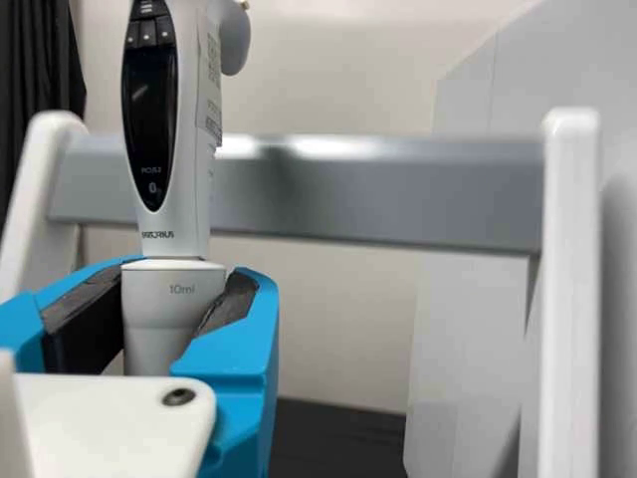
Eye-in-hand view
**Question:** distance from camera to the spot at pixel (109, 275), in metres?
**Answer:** 0.12m

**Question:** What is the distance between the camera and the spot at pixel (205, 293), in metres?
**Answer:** 0.11m

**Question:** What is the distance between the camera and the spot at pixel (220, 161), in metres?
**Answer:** 0.22m

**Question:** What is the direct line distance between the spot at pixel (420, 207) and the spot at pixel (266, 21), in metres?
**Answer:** 0.77m

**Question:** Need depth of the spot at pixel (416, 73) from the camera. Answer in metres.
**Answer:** 0.77m

